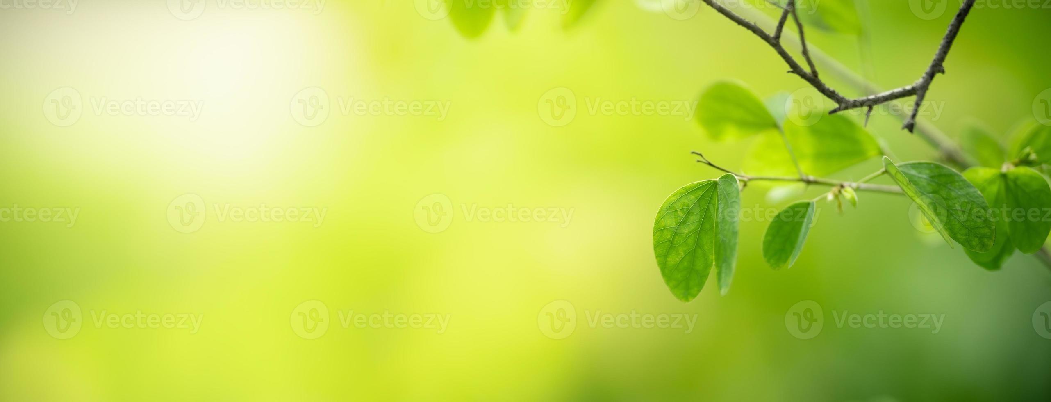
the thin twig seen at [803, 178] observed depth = 17.1 centimeters
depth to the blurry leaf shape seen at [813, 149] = 18.7 centimeters
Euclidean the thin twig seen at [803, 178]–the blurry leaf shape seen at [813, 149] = 2.2 centimeters
